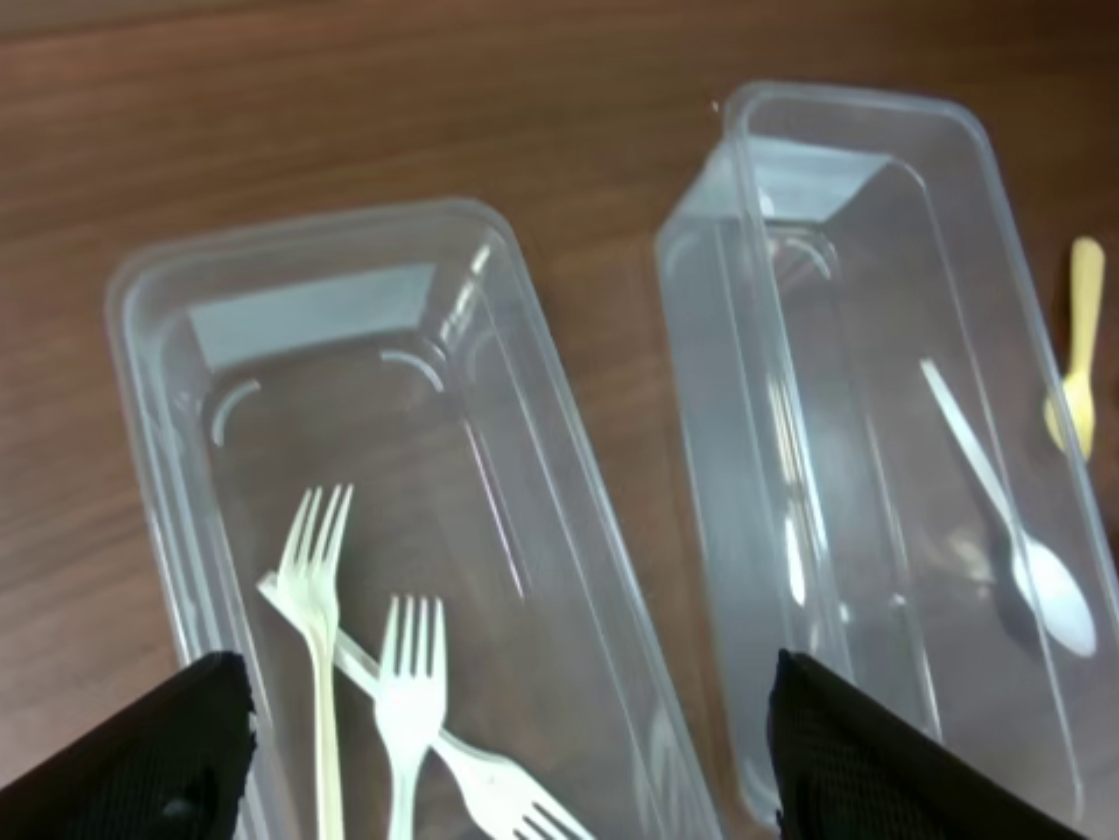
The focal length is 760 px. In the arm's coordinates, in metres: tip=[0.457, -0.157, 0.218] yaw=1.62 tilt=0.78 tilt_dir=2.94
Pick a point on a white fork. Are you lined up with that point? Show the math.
White fork: at (411, 677)
Where the gripper would land, going straight down: (379, 663)
Offset right in the image: about 0.014 m
Offset up in the image: about -0.006 m
Image right, in the arm's axes = (cos(yaw), sin(yaw)) = (cos(1.62), sin(1.62)) = (-0.049, 0.999)
Image up, in the arm's axes = (-sin(yaw), cos(yaw)) = (-0.999, -0.049)
Move = offset right * image right + offset up * image up = 0.014 * (-0.049, 0.999) + (-0.006) * (-0.999, -0.049) = (0.005, 0.014) m
Target = tip + move = (0.457, -0.157) + (0.005, 0.014) = (0.462, -0.143) m
Length of the move = sqrt(0.005^2 + 0.014^2) = 0.015 m
Lined up (within 0.02 m)? 0.015 < 0.02, so yes
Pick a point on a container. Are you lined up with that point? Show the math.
Container: at (842, 264)
Where the gripper would land, going straight down: (379, 663)
Offset right in the image: about 0.241 m
Offset up in the image: about 0.210 m
Image right, in the arm's axes = (cos(yaw), sin(yaw)) = (cos(1.62), sin(1.62)) = (-0.049, 0.999)
Image up, in the arm's axes = (-sin(yaw), cos(yaw)) = (-0.999, -0.049)
Move = offset right * image right + offset up * image up = 0.241 * (-0.049, 0.999) + 0.210 * (-0.999, -0.049) = (-0.222, 0.230) m
Target = tip + move = (0.457, -0.157) + (-0.222, 0.230) = (0.235, 0.073) m
Length of the move = sqrt((-0.222)^2 + 0.230^2) = 0.320 m
Lined up (within 0.02 m)? 0.320 >= 0.02, so no
